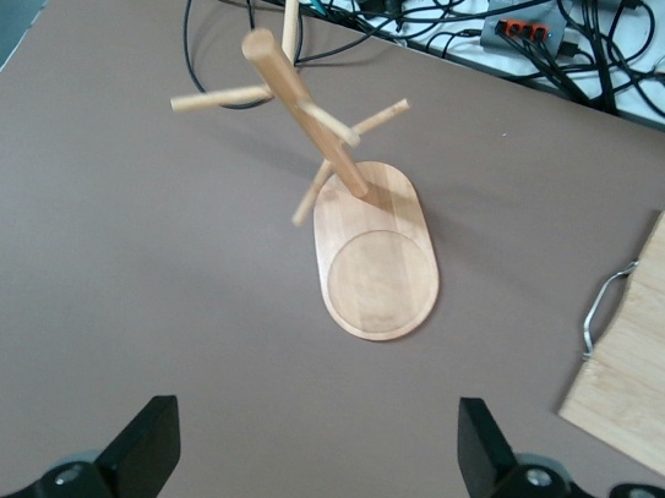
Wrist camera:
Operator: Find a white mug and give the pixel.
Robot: There isn't a white mug in this view.
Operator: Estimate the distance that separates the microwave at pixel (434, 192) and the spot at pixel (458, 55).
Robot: No microwave in view, so I can't say.
Operator: Can the camera see the pegs right now?
Robot: yep
Operator: How far is the spot at pixel (49, 388) from where the picture was taken?
Robot: 65.6 centimeters
Operator: What distance separates the spot at pixel (208, 246) from the camera?
Robot: 63.7 centimeters
